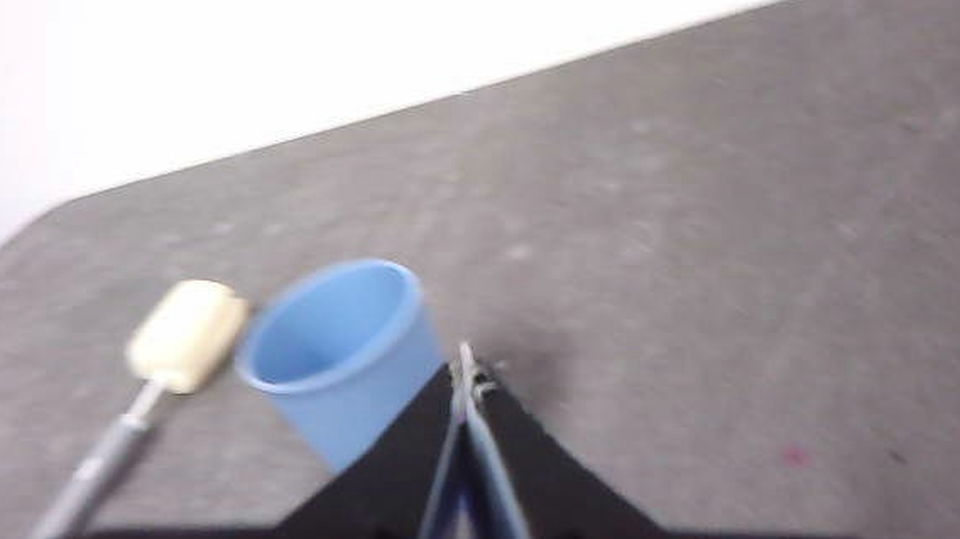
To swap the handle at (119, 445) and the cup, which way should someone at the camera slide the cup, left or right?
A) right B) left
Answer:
B
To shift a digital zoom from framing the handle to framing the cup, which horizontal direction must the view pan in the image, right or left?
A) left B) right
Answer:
B
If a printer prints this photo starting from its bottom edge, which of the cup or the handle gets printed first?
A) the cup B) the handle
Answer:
B
